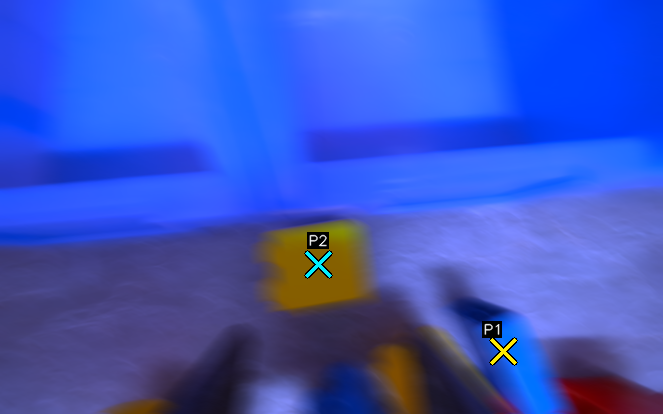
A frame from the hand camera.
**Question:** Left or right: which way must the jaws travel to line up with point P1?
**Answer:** right

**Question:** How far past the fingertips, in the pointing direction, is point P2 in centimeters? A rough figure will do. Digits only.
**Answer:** 2

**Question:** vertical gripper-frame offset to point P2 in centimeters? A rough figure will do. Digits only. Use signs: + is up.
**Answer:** +2

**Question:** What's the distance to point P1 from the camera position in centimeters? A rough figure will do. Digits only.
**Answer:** 10

